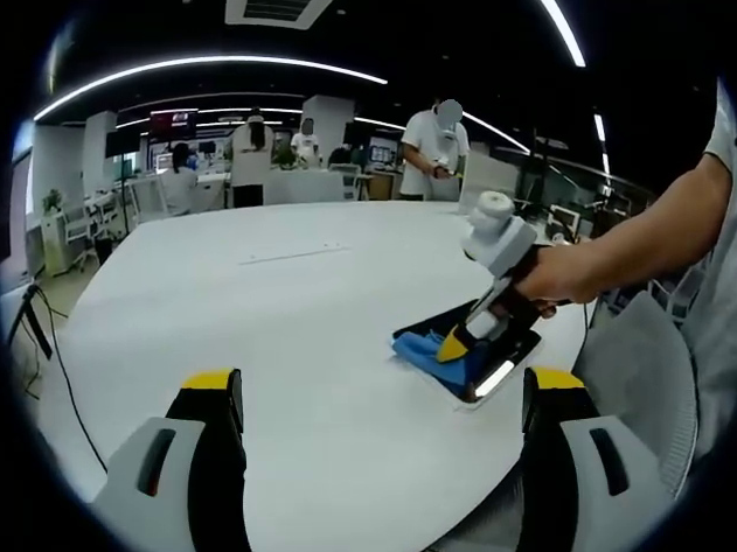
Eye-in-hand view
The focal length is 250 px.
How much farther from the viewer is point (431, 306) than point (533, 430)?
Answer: 15.3 inches
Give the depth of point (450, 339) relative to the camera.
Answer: 10.6 inches
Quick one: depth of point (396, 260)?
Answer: 25.2 inches
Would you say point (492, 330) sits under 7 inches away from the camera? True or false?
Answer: false
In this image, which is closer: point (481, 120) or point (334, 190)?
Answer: point (334, 190)
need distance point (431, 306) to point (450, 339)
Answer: 7.3 inches
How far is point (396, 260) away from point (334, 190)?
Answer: 35.2 inches
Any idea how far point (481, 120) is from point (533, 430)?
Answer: 241.5 inches
